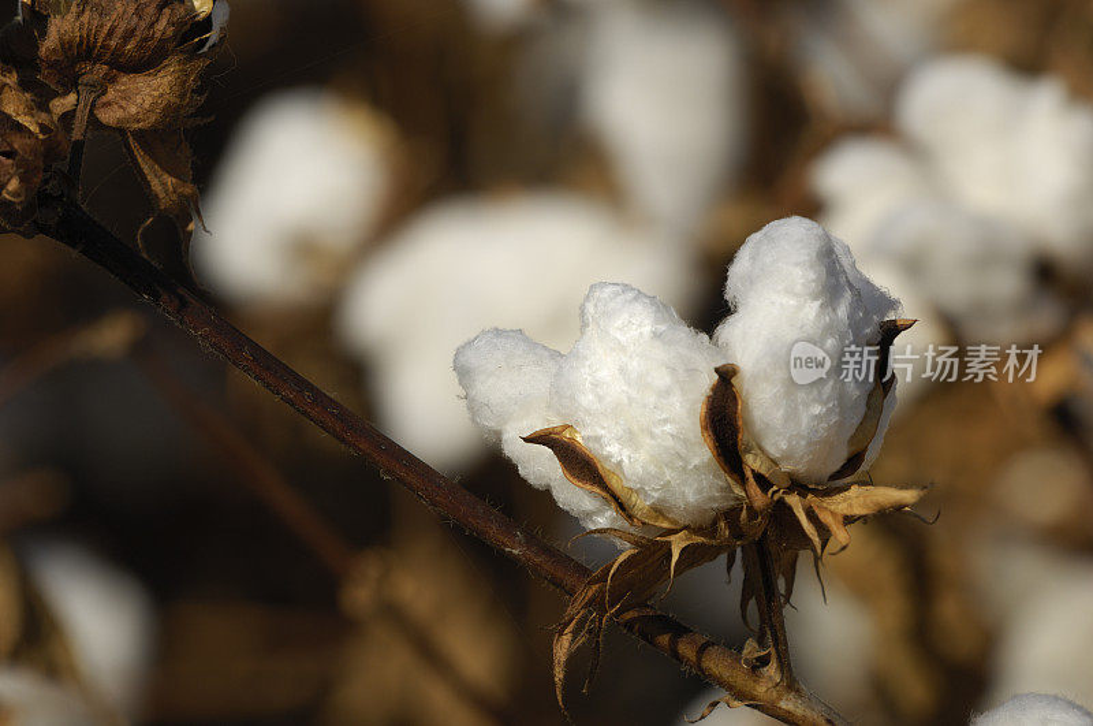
<question>Could you tell me how long the white fluffy cotton near 676,373 is in the real world in centimeters?</question>
<answer>7.4 centimeters or so.</answer>
<question>So how far away from us is the dried leaf near 597,476 in this picture in centimeters?</question>
<answer>Roughly 29.0 centimeters from the viewpoint.</answer>
<question>If I'm looking through this camera, how far away is the dry brown husk near 731,528 in centimeters?</question>
<answer>Looks like 29.2 centimeters.</answer>
<question>What's the z-distance of the white fluffy cotton near 676,373 from the camera in centimeters?</question>
<answer>Roughly 28.0 centimeters from the viewpoint.</answer>
